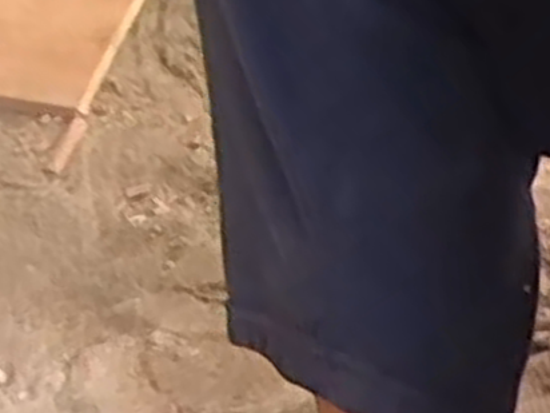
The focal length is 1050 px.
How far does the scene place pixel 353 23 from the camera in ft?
1.221

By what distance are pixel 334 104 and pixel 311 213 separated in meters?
0.041

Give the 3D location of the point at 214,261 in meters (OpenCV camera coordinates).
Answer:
(-0.036, 0.032, 0.627)

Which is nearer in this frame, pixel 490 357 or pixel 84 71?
pixel 490 357

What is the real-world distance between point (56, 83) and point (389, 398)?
43.6 cm

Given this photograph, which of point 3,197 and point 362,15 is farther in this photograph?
point 3,197

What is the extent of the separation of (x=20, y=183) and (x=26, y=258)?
58 millimetres

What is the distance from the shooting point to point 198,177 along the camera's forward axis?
67.7 centimetres

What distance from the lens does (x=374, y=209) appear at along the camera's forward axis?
375 mm

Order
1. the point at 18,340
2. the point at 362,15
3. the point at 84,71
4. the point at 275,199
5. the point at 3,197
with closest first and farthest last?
1. the point at 362,15
2. the point at 275,199
3. the point at 18,340
4. the point at 3,197
5. the point at 84,71

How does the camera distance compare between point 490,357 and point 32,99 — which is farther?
point 32,99

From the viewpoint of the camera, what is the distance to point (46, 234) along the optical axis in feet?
2.124

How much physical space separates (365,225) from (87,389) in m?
0.266

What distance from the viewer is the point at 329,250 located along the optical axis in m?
0.384

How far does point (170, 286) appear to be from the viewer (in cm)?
62.1

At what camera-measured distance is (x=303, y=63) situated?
1.239ft

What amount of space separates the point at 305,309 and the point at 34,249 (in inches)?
11.45

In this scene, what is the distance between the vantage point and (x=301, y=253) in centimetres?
39.9

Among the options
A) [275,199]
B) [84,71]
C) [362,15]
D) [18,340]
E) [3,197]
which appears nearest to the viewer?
[362,15]

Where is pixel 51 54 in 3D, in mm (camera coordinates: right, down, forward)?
(-157, -107, 747)

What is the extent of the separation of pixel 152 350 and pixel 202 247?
7.1cm

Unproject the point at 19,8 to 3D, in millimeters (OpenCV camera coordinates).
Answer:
(-184, -143, 768)

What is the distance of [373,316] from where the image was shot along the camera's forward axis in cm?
37.7
